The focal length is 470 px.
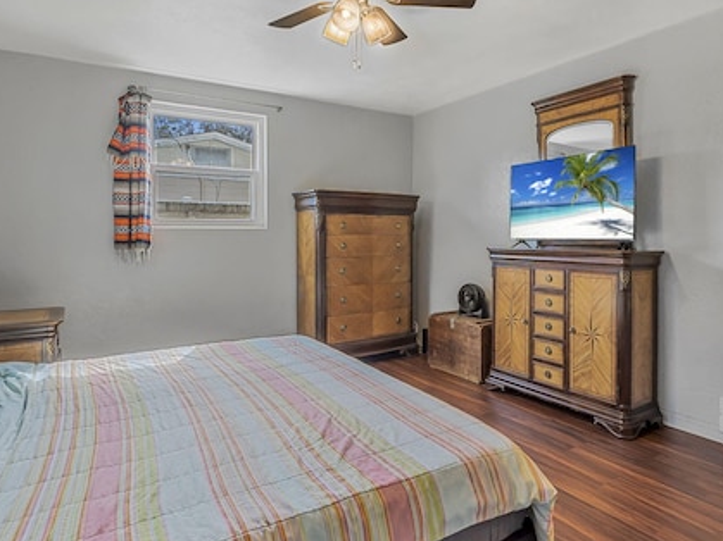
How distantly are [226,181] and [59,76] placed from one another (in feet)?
4.49

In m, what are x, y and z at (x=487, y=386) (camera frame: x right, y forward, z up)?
(1.01, 3.68, -0.92)

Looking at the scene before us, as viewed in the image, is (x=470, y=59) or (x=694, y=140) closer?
(x=694, y=140)

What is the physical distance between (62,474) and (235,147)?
3411 millimetres

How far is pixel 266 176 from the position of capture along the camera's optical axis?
4308mm

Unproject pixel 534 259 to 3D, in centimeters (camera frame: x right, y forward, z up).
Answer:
(123, 324, 8)

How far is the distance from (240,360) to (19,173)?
239cm

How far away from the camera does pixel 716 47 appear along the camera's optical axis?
2485 mm

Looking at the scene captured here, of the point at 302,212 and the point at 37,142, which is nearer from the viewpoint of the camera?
the point at 37,142

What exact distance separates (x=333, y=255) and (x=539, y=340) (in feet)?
6.11

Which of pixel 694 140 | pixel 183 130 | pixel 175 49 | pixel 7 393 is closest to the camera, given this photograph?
pixel 7 393

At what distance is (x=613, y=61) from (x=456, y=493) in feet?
10.0

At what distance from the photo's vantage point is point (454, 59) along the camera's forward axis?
336 centimetres

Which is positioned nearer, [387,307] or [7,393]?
[7,393]

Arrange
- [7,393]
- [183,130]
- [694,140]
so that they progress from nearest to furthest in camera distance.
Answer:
[7,393], [694,140], [183,130]

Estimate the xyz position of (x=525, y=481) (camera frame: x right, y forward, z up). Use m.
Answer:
(0.50, 1.41, -0.64)

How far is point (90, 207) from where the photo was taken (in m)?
3.70

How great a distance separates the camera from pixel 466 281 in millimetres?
4391

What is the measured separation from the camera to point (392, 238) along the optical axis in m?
4.46

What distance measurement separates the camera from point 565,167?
10.2 feet

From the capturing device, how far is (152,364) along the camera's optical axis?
7.88 feet

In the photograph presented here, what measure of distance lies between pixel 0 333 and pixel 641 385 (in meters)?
3.68

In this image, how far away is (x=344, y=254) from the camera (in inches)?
166
